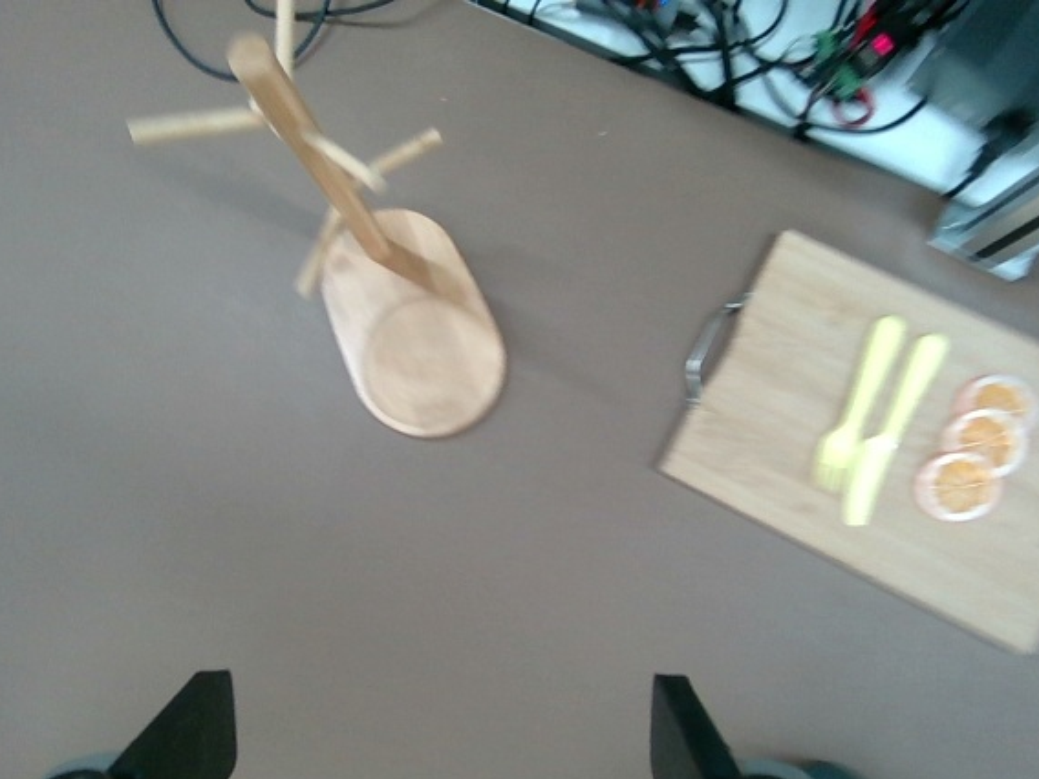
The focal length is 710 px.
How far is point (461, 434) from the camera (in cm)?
64.1
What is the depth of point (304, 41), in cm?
69.0
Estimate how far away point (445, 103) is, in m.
0.67
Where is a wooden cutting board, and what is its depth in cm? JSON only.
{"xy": [990, 575], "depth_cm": 57.6}
